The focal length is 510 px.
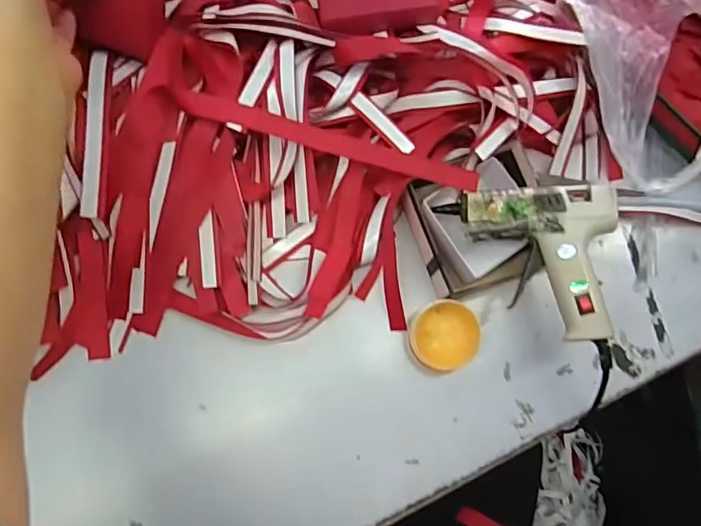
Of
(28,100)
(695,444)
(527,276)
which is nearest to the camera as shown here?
(28,100)

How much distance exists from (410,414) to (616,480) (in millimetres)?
669

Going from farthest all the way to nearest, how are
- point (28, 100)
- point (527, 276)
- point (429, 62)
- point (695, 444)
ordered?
point (695, 444) → point (429, 62) → point (527, 276) → point (28, 100)

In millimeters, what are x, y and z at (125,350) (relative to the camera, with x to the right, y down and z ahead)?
(-167, 67, 385)

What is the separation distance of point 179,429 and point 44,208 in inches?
7.26

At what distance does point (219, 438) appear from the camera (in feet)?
1.245

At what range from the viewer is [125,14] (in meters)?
0.379

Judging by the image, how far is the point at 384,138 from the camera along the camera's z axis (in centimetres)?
40.0

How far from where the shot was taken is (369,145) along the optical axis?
0.398 metres

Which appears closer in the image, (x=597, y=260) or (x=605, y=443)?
(x=597, y=260)

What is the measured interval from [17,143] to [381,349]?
0.263 metres

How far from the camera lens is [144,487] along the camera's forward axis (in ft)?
1.187

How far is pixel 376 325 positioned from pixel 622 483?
0.697 metres

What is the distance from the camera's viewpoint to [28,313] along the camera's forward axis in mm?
254

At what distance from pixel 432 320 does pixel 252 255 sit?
0.146 meters

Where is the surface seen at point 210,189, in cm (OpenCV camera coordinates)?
(-10.2, -5.2, 38.9)

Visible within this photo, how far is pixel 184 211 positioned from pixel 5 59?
0.459ft

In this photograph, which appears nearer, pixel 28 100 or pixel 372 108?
pixel 28 100

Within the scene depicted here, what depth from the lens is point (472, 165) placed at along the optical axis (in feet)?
1.281

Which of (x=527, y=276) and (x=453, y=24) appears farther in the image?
(x=453, y=24)

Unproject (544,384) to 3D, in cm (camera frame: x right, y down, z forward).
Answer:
(15.9, 10.0, 39.6)

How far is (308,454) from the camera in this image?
1.245ft

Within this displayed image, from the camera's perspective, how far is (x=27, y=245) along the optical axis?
26.0 cm
